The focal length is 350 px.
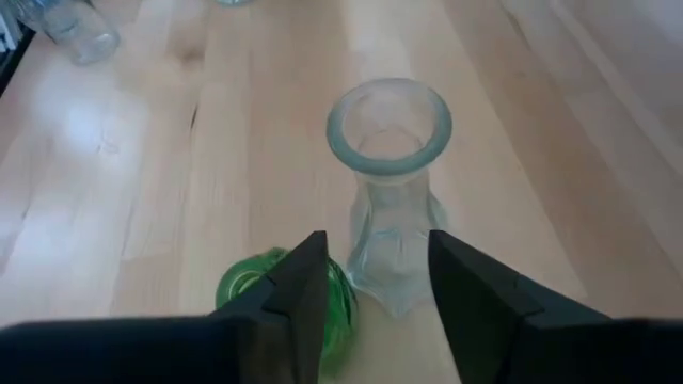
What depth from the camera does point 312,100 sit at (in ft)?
0.951

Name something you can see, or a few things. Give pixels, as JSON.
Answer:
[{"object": "clear vase", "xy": [388, 203]}]

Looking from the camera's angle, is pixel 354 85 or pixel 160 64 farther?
pixel 160 64

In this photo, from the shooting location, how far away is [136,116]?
0.319 m

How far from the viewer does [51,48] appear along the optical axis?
0.413 m

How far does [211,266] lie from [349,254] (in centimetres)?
9.2

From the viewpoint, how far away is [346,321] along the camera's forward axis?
168mm

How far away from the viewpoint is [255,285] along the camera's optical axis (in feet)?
0.233

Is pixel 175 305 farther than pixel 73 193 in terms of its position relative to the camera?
No

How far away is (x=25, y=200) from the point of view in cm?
28.9

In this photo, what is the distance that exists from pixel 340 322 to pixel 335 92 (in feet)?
0.632

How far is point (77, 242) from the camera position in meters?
0.257

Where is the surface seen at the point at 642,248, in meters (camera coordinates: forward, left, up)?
(0.188, -0.167, -0.032)

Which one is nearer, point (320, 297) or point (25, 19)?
point (320, 297)

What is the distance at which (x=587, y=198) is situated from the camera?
20.8 centimetres

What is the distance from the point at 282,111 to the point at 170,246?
0.446 feet

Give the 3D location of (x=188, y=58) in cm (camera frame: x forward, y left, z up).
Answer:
(35.2, 15.6, 13.5)

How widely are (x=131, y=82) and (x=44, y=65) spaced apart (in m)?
0.143
